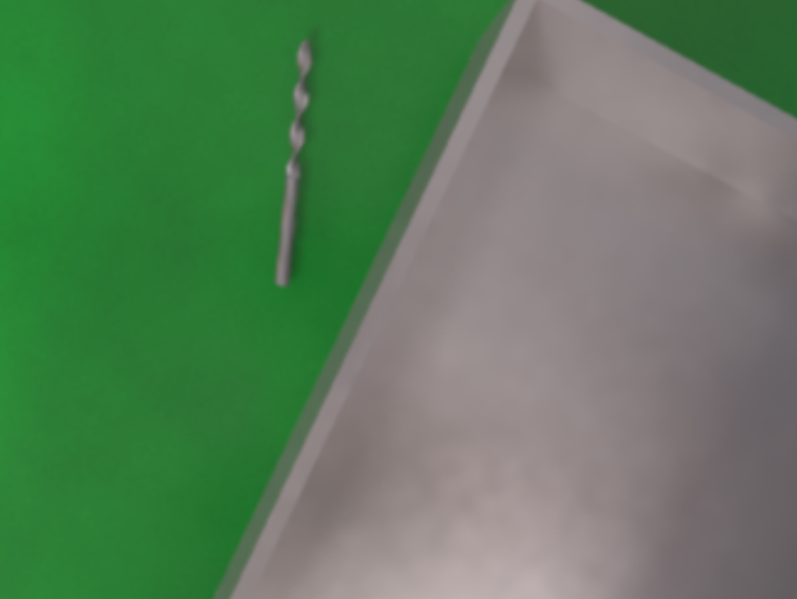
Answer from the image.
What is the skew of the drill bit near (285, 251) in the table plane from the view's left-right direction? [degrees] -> 83
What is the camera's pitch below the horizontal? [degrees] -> 84
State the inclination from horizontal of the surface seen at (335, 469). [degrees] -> 0
